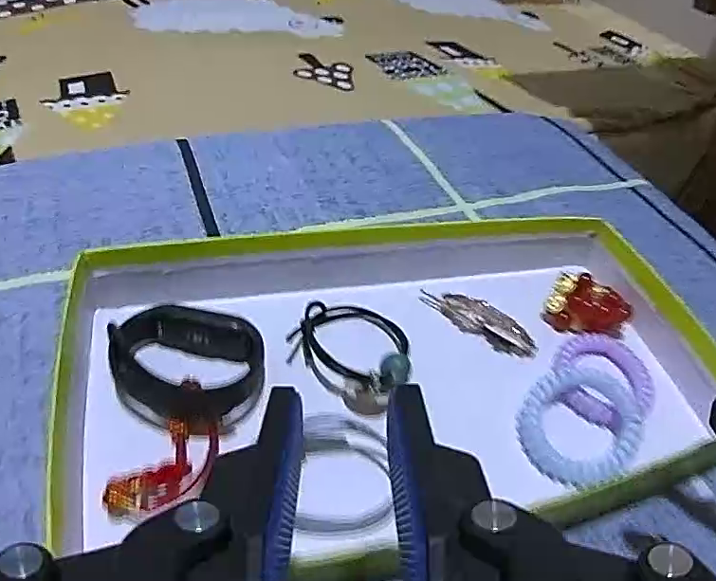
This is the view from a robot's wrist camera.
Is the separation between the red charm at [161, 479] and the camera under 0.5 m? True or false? true
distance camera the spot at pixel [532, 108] I'd say 68.3 cm.
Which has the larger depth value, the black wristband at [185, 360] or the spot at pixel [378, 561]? Looks like the black wristband at [185, 360].
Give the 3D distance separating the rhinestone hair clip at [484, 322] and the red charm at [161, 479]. About 16.4 cm, straight-line.
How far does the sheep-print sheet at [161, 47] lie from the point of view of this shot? Somewhere near 72.7 cm.
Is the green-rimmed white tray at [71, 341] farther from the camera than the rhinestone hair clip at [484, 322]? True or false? false
